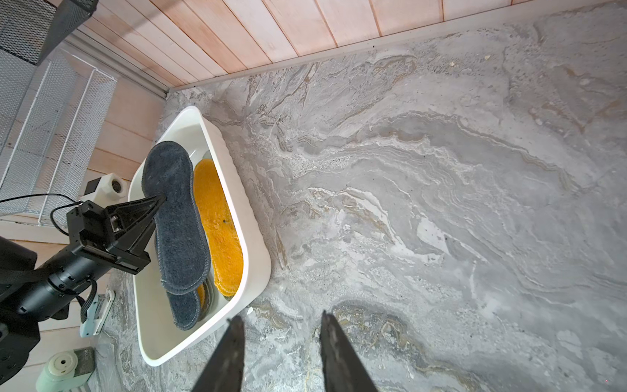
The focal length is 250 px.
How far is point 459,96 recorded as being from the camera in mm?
283

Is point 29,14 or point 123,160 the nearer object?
point 29,14

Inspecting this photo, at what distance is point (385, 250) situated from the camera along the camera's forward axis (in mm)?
285

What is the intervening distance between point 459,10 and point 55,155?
0.782 m

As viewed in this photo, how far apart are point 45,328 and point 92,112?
0.502 meters

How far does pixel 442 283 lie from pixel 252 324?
24.6cm

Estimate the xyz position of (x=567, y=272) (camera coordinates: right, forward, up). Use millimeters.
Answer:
(195, 219, -55)

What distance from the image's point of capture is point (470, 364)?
0.764 feet

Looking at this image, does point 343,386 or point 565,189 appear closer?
point 343,386

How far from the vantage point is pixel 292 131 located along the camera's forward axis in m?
0.387

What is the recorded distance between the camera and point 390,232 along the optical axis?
286mm

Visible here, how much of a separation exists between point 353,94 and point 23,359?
0.491 metres

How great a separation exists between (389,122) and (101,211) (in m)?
0.368

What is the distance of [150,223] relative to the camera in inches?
11.68

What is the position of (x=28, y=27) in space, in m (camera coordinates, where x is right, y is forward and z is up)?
(-0.499, 0.367, 0.277)

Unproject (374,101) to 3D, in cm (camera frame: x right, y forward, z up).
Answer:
(7.7, 33.1, 11.6)

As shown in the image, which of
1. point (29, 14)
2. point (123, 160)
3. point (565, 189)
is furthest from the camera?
point (123, 160)

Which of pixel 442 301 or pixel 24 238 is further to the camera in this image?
pixel 24 238

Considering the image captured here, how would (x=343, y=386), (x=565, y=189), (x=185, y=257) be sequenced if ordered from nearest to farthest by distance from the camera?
(x=343, y=386) < (x=565, y=189) < (x=185, y=257)

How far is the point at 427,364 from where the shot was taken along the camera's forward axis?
246 millimetres

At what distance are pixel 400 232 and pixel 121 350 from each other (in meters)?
0.607

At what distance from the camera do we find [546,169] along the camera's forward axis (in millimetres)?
238

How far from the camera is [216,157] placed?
35.1 cm
